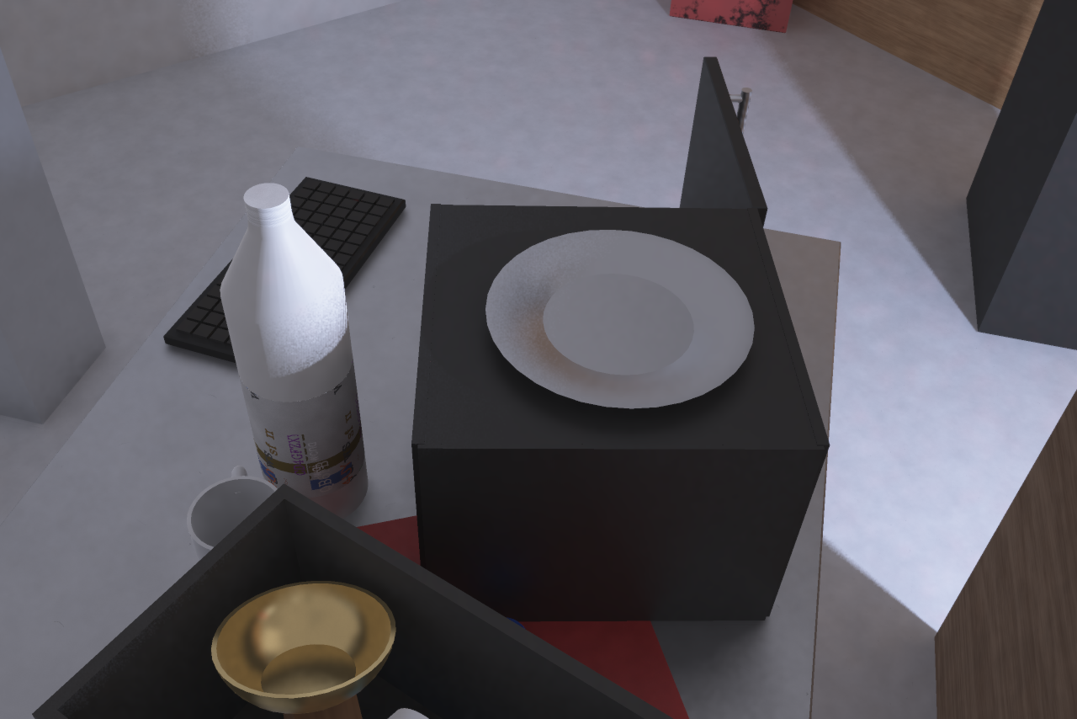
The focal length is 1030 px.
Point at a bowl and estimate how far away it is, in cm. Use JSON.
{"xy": [304, 646], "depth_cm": 66.5}
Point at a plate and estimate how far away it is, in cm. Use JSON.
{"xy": [619, 319], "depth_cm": 76.1}
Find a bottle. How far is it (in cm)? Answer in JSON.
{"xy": [295, 356], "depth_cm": 74.1}
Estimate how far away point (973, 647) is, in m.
1.46
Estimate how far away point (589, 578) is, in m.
0.78
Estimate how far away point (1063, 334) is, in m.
2.17
